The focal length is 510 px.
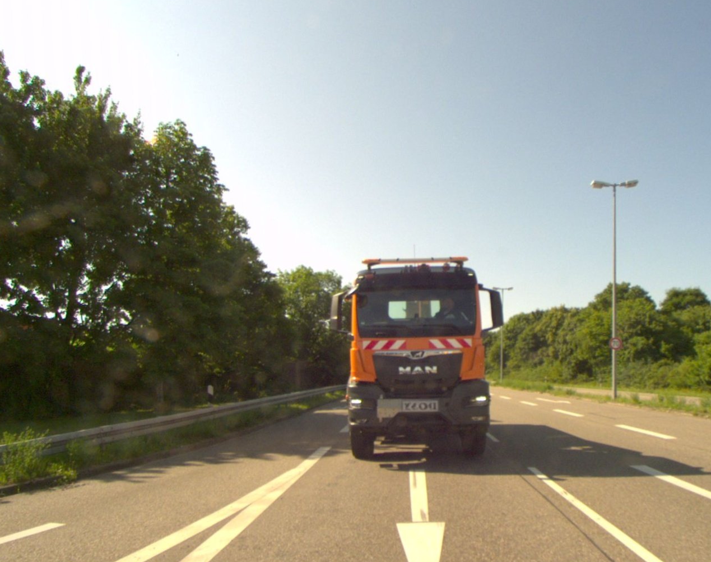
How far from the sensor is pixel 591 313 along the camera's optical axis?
60.2 meters

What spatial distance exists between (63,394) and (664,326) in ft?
163

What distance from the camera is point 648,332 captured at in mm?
49577

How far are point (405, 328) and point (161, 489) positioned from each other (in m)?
5.28

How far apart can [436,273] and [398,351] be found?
1577 mm

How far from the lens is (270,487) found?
755 centimetres

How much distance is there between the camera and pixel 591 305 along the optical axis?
204 feet

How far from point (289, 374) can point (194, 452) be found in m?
28.7

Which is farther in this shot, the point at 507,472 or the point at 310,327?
the point at 310,327

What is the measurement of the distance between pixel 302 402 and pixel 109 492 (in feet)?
58.9

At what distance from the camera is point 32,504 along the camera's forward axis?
727cm

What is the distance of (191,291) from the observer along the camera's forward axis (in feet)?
75.4

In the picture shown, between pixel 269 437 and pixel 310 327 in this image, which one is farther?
pixel 310 327

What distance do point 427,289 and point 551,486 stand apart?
3803 mm

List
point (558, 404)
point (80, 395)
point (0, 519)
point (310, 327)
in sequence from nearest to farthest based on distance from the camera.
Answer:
point (0, 519) → point (80, 395) → point (558, 404) → point (310, 327)

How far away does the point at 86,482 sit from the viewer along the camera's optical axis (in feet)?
27.6

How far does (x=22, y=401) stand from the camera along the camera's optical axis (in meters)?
18.2

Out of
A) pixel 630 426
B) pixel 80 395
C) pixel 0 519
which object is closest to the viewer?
pixel 0 519

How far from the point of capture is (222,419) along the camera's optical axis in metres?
13.8

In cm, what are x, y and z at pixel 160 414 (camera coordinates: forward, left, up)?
(1997, 748, -521)

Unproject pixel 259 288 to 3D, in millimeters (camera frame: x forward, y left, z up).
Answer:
(29304, 5179, -516)

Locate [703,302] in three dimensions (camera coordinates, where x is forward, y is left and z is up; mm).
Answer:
(60252, -43371, -2436)

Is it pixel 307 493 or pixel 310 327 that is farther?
pixel 310 327
